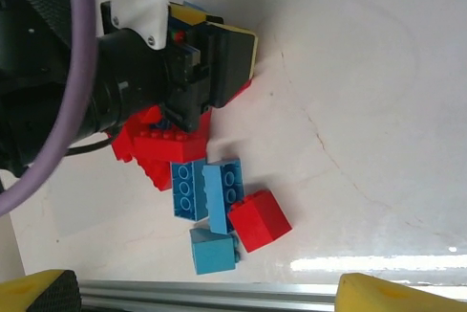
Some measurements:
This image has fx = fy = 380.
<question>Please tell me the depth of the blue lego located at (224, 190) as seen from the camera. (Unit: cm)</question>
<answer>Depth: 33.6 centimeters.</answer>
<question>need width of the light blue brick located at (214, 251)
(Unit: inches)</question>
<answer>Just about 1.6 inches.</answer>
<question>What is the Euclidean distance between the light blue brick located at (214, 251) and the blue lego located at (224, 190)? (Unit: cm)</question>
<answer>Straight line: 6.3 centimeters.</answer>
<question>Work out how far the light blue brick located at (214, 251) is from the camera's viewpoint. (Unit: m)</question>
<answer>About 0.357 meters from the camera.</answer>
